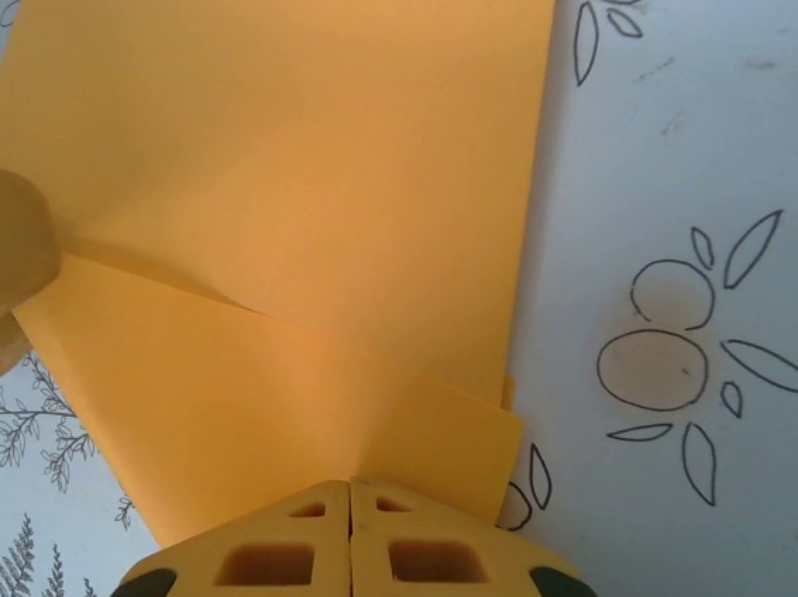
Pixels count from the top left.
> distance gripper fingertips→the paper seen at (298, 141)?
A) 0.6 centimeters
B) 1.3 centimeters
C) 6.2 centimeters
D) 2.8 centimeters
C)
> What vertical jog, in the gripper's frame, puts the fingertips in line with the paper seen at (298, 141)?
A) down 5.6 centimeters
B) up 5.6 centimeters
B)
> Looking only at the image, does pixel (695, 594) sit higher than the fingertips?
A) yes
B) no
B)
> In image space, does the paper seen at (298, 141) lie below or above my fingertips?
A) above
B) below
A)
